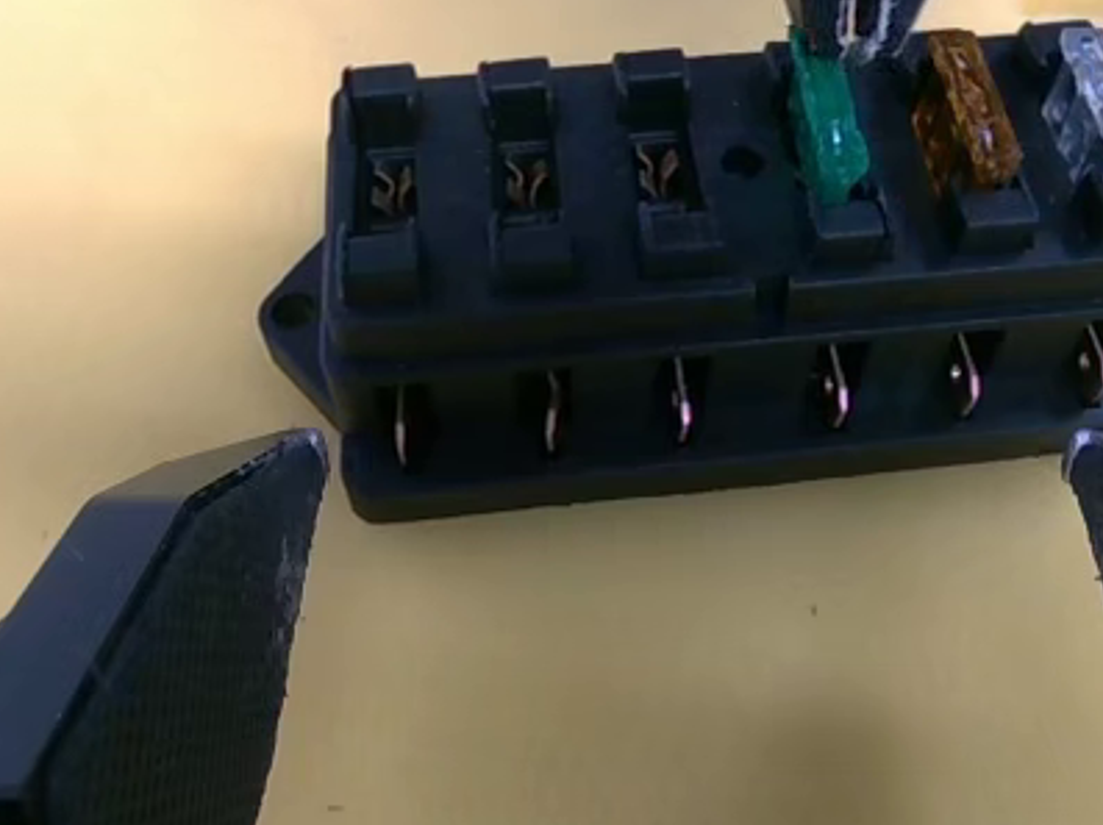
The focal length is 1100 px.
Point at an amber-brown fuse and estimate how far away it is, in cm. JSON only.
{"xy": [968, 140], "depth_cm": 12.6}
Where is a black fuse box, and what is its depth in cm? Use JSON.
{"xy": [579, 287], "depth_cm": 12.3}
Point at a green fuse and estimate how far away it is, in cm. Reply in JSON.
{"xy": [826, 131], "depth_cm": 12.7}
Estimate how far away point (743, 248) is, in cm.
12.6
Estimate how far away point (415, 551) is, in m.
0.140
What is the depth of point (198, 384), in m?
0.151
